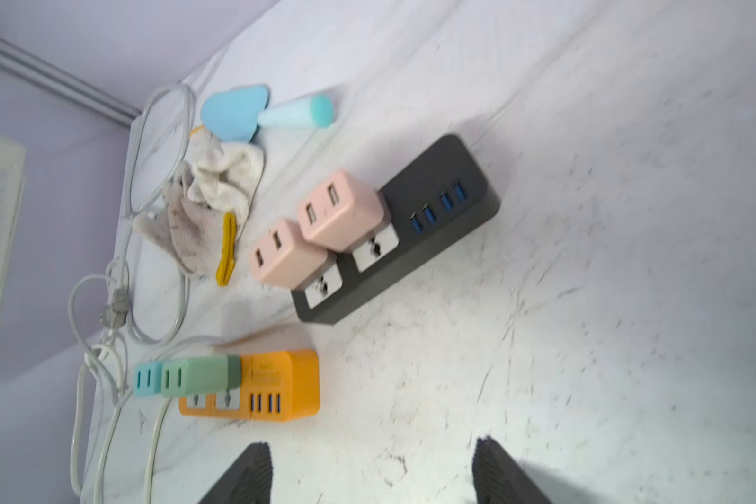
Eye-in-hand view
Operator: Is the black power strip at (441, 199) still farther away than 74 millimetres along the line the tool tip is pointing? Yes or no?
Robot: Yes.
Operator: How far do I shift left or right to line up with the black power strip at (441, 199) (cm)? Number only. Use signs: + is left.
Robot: -4.8
